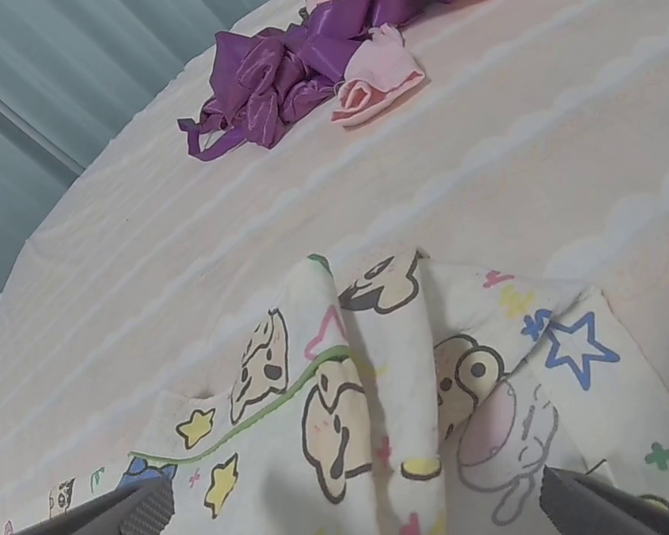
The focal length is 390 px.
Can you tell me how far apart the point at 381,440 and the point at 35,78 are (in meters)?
1.669

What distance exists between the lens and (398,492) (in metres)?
0.089

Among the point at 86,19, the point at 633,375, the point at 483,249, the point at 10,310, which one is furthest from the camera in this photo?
the point at 86,19

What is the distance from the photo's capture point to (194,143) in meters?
0.423

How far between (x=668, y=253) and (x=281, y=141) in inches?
11.14

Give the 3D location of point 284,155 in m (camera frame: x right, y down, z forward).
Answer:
(-0.040, -0.089, 0.304)

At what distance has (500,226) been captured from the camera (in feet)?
0.511

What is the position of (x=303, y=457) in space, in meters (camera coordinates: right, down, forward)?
(-0.009, 0.055, 0.107)

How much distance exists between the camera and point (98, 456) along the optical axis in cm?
23.1

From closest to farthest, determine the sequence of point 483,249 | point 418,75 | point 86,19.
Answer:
point 483,249 → point 418,75 → point 86,19

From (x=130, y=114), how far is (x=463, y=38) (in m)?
1.425

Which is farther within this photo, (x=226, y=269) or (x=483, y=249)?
(x=226, y=269)

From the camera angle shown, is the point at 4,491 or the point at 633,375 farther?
the point at 4,491

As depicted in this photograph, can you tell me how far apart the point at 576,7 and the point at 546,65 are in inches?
2.87

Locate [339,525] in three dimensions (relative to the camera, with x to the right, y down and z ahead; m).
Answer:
(0.001, 0.067, 0.090)

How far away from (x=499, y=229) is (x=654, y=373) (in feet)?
0.271

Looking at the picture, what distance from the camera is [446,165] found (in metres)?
0.194

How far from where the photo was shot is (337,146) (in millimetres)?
264

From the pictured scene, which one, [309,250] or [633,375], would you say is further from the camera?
[309,250]

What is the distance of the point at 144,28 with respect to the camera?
3.771ft

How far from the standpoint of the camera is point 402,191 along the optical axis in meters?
0.201

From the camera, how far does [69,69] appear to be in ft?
3.789

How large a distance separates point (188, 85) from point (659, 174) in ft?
2.906
